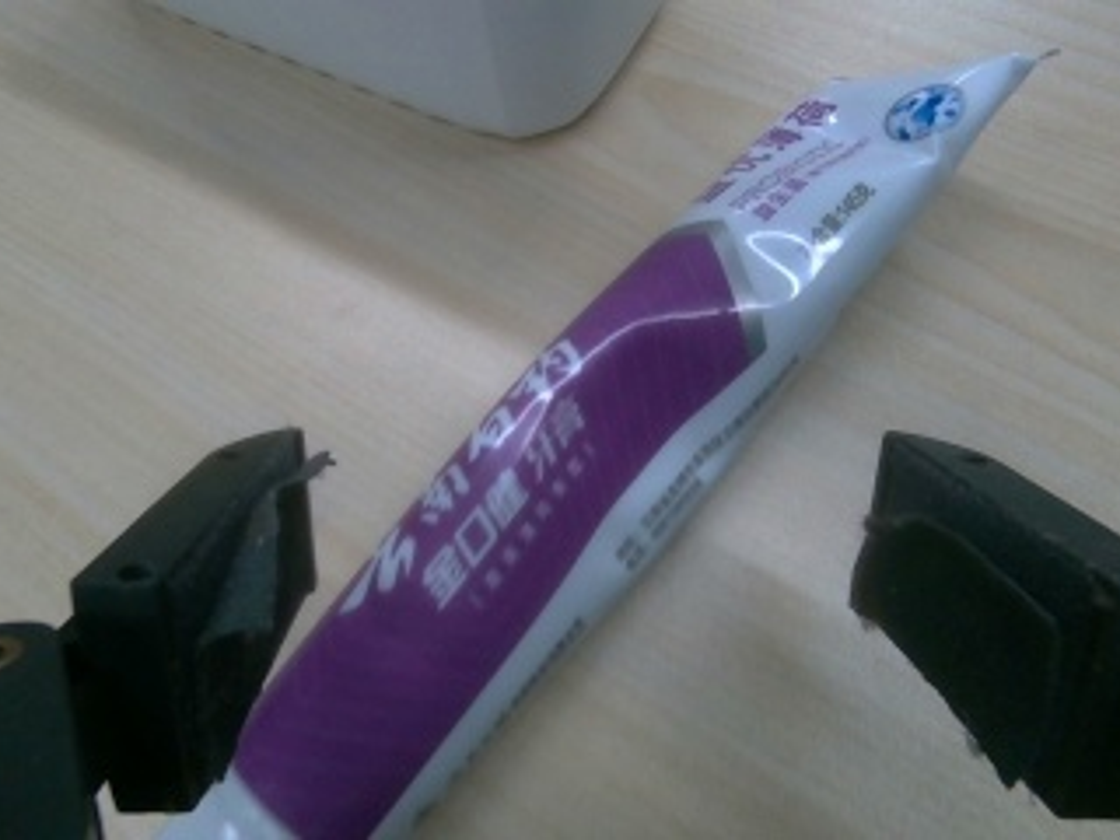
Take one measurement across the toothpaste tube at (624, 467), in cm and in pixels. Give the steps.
Actual span ≈ 3.7 cm
Opposite edges: (520, 380), (686, 520)
Apparent span = √((686 - 520)² + (520 - 380)²) = 217 px
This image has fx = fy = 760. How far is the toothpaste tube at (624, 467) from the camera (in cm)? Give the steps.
Depth = focal length × actual span / apparent span = 760 × 3.7 / 217 = 13.0 cm
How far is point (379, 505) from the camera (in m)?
0.146
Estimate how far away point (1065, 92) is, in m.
0.165
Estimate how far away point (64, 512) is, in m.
0.151
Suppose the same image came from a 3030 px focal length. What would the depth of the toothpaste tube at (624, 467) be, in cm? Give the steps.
Depth = focal length × actual span / apparent span = 3030 × 3.7 / 217 = 51.7 cm
